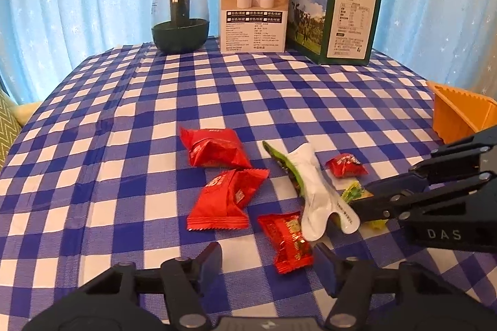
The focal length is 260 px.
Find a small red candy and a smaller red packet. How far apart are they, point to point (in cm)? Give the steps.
Small red candy: at (212, 148), depth ≈ 21.8 cm
Smaller red packet: at (344, 165), depth ≈ 23.4 cm
Gap in the image plane ≈ 12.0 cm
Depth gap = 23.4 - 21.8 = 1.6 cm
Straight-line distance = √(gap in the image plane² + depth gap²) = √(12.0² + 1.6²) = 12.1 cm
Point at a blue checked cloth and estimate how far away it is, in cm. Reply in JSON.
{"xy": [100, 186], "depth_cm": 21.1}
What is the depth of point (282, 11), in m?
0.430
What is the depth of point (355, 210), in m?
0.189
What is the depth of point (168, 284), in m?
0.078
